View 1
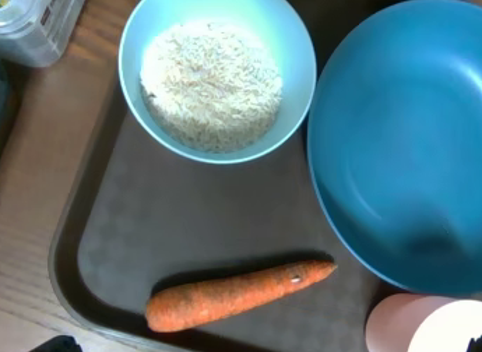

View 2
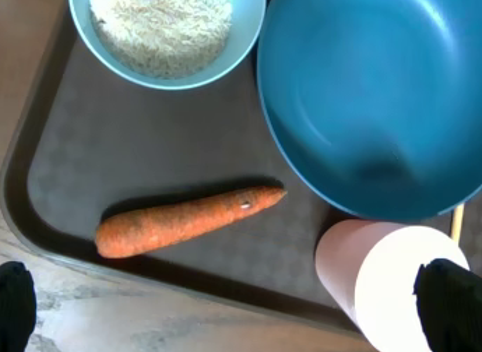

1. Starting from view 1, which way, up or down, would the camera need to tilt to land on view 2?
down
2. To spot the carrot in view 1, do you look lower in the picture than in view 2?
yes
